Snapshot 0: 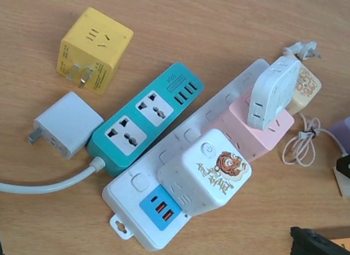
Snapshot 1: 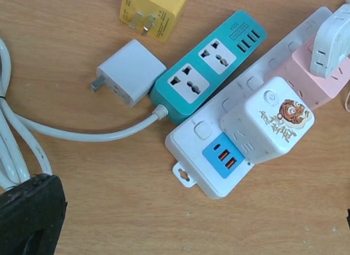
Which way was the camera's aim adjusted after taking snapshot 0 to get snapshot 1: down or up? down
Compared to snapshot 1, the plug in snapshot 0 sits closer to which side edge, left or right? left
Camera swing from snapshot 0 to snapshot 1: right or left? left
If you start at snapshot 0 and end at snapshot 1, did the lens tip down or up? down
